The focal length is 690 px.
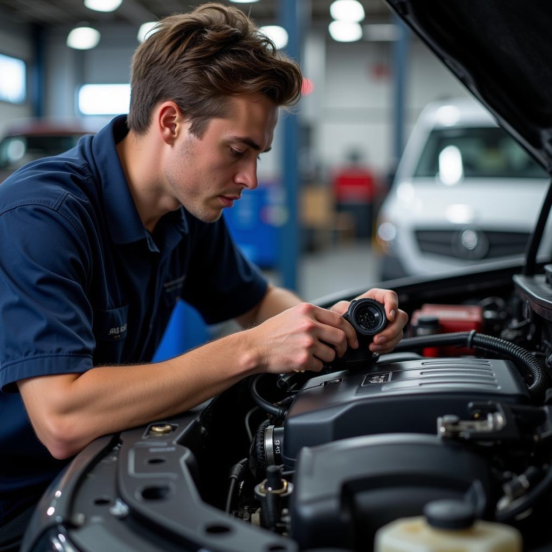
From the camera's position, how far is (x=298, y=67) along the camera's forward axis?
1.58 metres

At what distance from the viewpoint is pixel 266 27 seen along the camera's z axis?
10922mm

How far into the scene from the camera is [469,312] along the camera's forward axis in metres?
1.65

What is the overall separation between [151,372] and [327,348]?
28cm

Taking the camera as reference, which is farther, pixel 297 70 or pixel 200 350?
pixel 297 70

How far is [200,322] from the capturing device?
3643mm

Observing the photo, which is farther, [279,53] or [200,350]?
[279,53]

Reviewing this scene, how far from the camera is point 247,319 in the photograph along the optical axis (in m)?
1.94

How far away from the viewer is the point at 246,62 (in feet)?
4.63

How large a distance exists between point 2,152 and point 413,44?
11.4 meters

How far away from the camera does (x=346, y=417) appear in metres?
0.91

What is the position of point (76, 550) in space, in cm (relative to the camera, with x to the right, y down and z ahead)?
(-21, 29, 72)

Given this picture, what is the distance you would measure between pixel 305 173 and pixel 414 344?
1079cm

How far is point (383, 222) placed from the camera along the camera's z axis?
456 centimetres

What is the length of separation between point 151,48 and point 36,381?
2.53ft

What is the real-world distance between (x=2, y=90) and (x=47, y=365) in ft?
39.7

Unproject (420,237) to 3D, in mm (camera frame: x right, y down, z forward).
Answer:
(910, -239, 4352)

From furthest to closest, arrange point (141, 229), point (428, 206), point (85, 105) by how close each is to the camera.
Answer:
1. point (85, 105)
2. point (428, 206)
3. point (141, 229)

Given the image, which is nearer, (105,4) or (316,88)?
(105,4)

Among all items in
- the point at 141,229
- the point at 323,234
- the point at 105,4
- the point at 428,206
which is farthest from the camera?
the point at 323,234

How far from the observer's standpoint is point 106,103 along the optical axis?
13.6 metres

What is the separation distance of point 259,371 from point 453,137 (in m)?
3.84

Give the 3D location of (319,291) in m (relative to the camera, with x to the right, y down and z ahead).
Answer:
(0.42, 0.15, 6.73)
